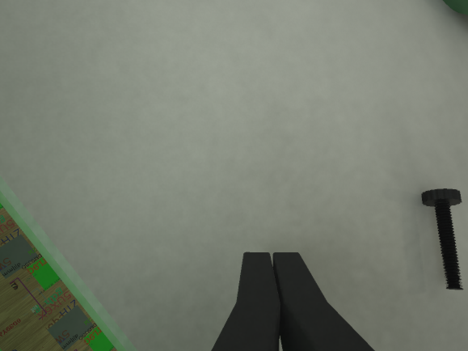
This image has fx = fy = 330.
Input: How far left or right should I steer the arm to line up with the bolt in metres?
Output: 0.102 m right
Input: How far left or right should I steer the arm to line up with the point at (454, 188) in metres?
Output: 0.134 m right
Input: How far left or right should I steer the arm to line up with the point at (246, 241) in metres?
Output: 0.007 m left
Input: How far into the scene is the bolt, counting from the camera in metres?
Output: 0.182 m
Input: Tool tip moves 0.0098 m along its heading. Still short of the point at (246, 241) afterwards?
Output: Yes
